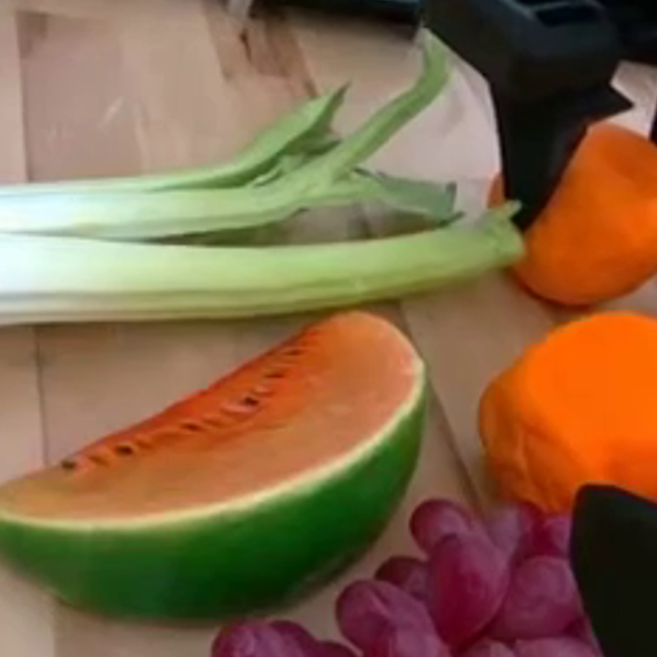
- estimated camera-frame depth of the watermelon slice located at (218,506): 219 millimeters
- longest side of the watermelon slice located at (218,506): 111 millimeters
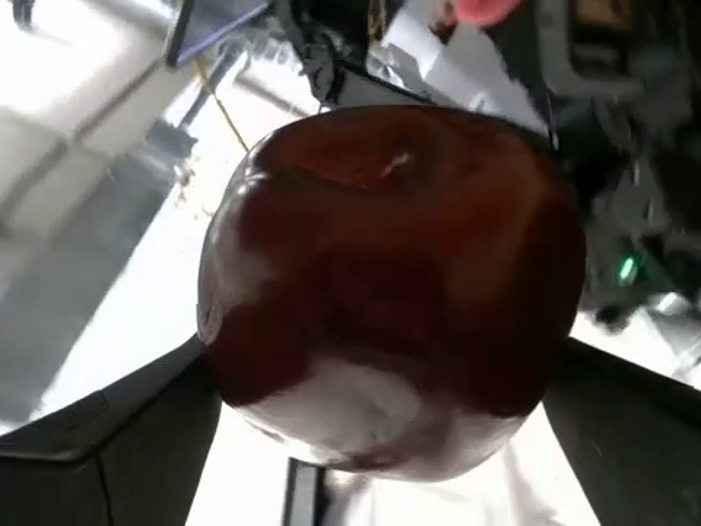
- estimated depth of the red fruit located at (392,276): 72 millimeters
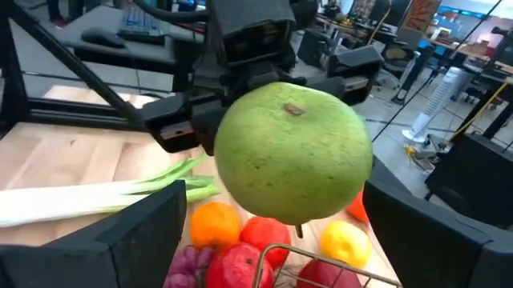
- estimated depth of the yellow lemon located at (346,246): 386 millimeters
